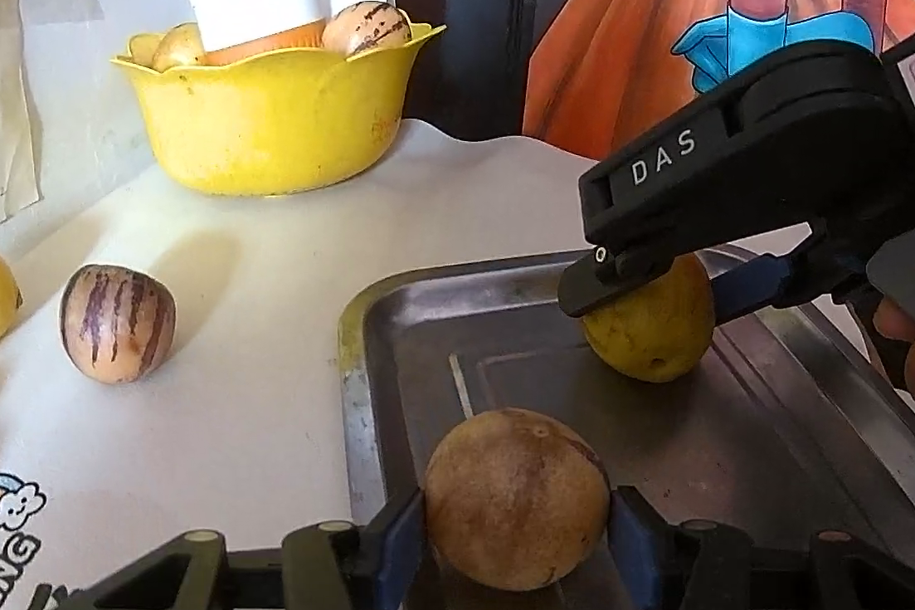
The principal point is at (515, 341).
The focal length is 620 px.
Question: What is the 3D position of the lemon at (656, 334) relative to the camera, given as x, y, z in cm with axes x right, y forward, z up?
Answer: [4.8, 20.9, 0.5]

